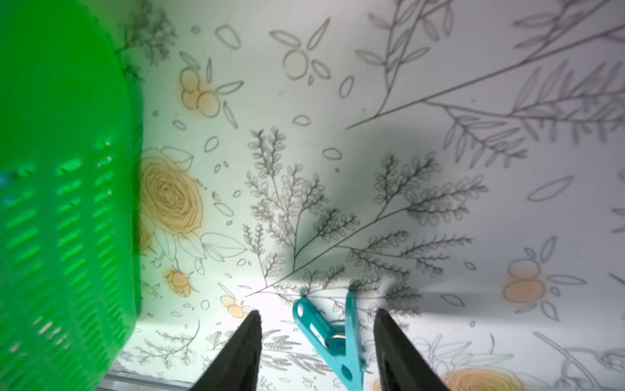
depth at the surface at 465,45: 5.8 centimetres.
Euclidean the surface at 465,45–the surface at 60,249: 14.4 centimetres.
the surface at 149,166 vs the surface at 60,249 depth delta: 2.2 centimetres.
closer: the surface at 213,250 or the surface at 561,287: The surface at 561,287.
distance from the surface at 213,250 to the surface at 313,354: 8.1 centimetres.
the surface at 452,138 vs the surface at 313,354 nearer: The surface at 452,138.
